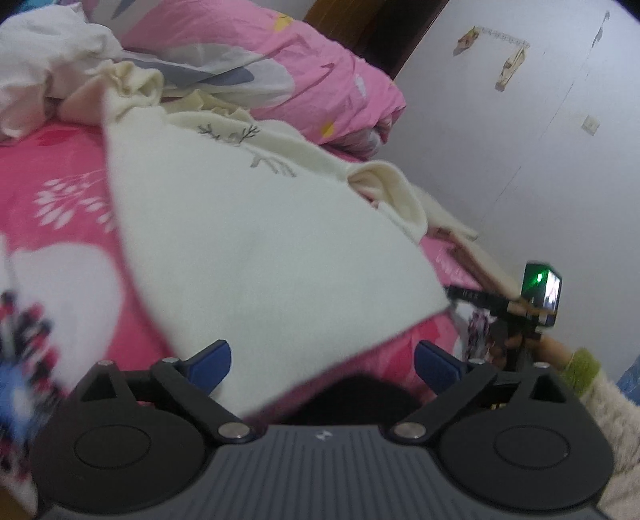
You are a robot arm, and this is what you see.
[request] Which is nearest the camera out of the spot at pixel (x=270, y=279) and the spot at pixel (x=349, y=150)?
[reply] spot at pixel (x=270, y=279)
[request] The spot at pixel (x=291, y=116) is how far from the spot at pixel (x=121, y=171)? In cm, please. Digits only.
[reply] 41.5
[request] Along the viewing direction, how far away is the spot at pixel (x=121, y=171)? In cm, please. Digits only.
[reply] 23.0
[request] If you measured from the camera, would the spot at pixel (x=469, y=272) or the spot at pixel (x=165, y=58) be closer?
[reply] spot at pixel (x=165, y=58)
